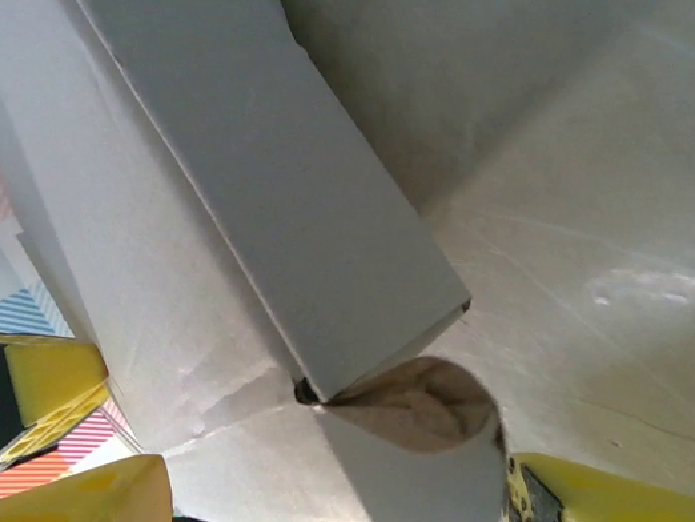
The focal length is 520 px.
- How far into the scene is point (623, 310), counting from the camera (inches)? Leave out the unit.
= 3.0
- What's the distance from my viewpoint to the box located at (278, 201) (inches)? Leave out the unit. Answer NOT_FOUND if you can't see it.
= 3.0
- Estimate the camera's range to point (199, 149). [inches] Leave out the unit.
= 2.9
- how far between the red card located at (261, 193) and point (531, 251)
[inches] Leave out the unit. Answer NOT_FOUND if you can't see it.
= NOT_FOUND
